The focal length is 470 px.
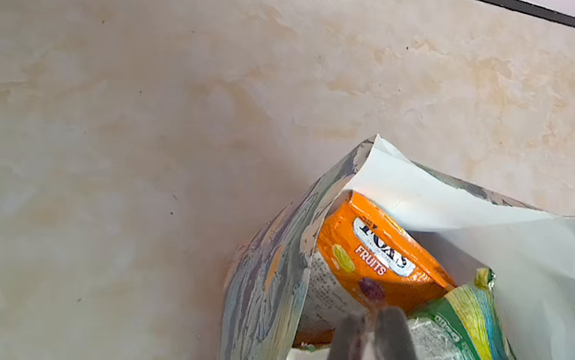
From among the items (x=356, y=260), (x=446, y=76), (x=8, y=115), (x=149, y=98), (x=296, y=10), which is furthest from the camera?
(x=446, y=76)

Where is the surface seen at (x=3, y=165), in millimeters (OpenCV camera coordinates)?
(-202, -15, 386)

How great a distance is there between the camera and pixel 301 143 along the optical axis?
469mm

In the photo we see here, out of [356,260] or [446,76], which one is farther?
[446,76]

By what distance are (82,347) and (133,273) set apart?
0.051 metres

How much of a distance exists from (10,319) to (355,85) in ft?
1.110

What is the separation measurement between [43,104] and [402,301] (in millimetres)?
312

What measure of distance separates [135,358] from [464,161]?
367 mm

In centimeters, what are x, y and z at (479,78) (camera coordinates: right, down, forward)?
(25.4, -12.3, 57.7)

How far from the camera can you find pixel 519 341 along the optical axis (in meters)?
0.250

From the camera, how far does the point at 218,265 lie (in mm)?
418

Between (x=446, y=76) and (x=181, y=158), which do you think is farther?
(x=446, y=76)

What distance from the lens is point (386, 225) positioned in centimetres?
23.4

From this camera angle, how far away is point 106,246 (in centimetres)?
39.6

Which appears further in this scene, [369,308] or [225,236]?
[225,236]

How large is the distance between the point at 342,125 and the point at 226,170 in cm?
12.9

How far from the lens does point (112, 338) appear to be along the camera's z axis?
15.15 inches

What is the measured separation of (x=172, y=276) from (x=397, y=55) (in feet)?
1.071

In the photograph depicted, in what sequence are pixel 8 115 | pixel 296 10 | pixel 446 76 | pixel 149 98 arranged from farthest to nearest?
pixel 446 76 → pixel 296 10 → pixel 149 98 → pixel 8 115

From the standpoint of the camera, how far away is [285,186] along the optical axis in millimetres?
452

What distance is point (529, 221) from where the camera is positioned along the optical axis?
0.221 metres

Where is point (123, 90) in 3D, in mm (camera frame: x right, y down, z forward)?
(-138, -76, 425)

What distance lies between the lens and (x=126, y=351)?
386mm
